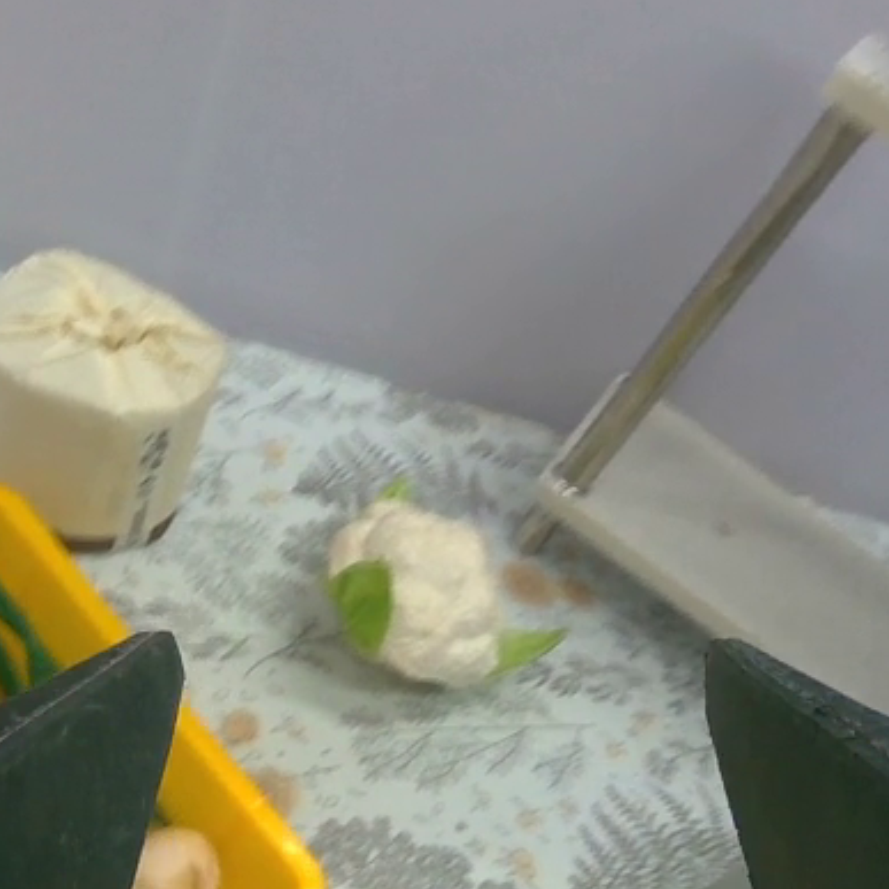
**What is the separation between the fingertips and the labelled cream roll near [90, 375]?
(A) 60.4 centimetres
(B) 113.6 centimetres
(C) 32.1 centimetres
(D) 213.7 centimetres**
(C)

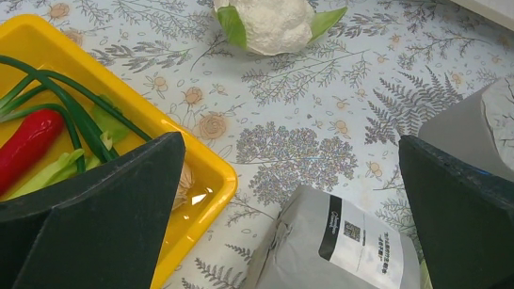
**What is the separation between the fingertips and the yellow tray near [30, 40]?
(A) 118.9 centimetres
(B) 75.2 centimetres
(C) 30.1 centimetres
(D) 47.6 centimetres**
(C)

